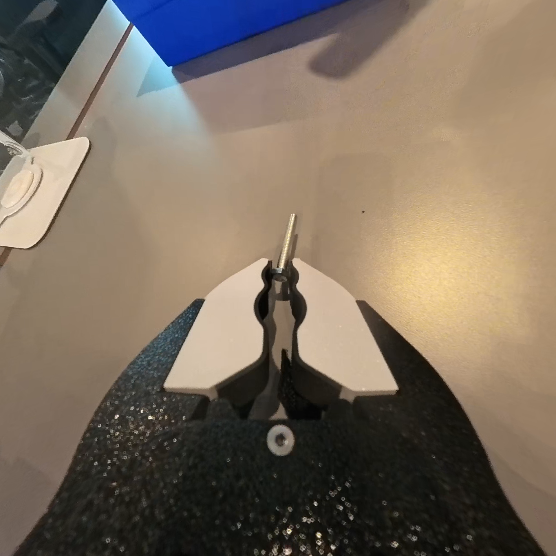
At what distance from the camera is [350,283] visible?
0.137 meters

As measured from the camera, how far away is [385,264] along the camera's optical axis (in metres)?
0.133

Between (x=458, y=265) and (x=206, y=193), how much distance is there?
0.190 m

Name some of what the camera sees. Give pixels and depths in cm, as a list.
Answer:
- blue box [210, 27]: 25.2 cm
- white flat stand [39, 192]: 31.7 cm
- silver bolt [286, 240]: 14.3 cm

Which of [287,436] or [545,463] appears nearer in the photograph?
[287,436]

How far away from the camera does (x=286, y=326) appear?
143mm

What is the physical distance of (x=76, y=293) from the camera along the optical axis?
0.226 meters

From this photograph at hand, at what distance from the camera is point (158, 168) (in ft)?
0.799

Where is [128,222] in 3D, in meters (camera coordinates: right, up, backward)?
(-0.149, 0.055, -0.232)

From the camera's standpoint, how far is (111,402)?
0.197 ft

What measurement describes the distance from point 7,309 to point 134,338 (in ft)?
0.666

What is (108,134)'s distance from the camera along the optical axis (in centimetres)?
30.8

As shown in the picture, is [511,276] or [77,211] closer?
[511,276]

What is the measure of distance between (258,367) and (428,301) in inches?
3.88

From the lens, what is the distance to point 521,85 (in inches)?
5.41

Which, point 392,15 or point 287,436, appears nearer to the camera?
point 287,436

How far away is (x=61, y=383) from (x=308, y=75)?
33.9 cm

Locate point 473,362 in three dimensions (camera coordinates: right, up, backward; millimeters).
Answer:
(89, -38, -106)
